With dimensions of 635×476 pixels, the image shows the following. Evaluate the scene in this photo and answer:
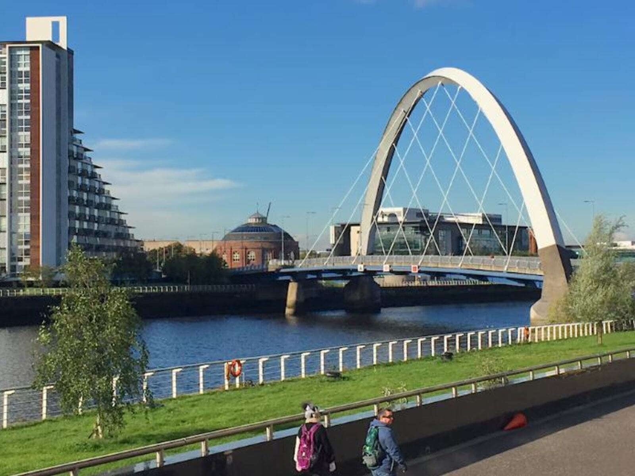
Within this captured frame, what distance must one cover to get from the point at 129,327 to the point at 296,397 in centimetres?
768

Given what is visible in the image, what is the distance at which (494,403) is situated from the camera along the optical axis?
17594mm

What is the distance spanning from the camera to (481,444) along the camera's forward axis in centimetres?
1620

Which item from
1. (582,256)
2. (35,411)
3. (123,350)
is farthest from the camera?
(582,256)

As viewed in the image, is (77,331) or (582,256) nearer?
(77,331)

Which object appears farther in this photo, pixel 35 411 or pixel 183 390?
pixel 183 390

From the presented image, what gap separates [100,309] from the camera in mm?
17750

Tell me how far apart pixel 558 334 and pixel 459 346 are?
5996 mm

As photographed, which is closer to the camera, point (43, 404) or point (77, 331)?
point (77, 331)

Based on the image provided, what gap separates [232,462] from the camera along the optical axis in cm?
1188

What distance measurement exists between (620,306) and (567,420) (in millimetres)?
33261

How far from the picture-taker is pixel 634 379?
24312mm

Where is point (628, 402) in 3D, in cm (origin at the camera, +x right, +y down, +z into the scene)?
(800, 422, 2139)

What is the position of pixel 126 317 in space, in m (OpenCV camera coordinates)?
(-4.10, 1.70, 17.88)

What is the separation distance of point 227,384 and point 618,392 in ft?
42.5

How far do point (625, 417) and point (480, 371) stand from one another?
4.27 meters

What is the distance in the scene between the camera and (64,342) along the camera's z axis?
1716cm

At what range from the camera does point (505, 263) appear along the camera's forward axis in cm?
7669

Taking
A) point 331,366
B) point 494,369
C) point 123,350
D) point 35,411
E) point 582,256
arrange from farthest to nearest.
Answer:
point 582,256
point 331,366
point 35,411
point 494,369
point 123,350

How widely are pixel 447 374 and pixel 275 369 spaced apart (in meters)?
15.2

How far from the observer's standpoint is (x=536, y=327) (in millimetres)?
51438

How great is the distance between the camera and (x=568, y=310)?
187 ft

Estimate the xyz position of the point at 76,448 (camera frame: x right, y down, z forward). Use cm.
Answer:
(-483, 421, 1664)
